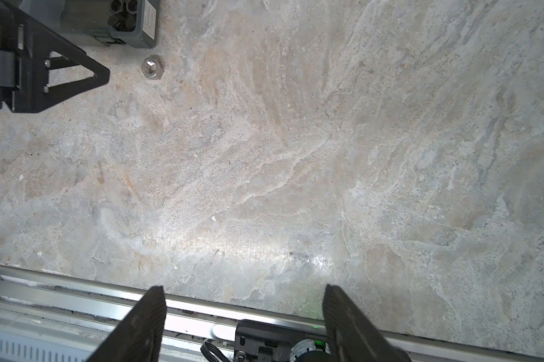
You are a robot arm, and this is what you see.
Question: How would you describe where the silver nut near (152, 67) is, relative to the fingers, on all three gripper axes, in millimetres? Answer in a sentence.
Answer: The end effector reaches the silver nut near (152, 67) with its fingertips after moving 118 mm left, 45 mm up and 286 mm forward.

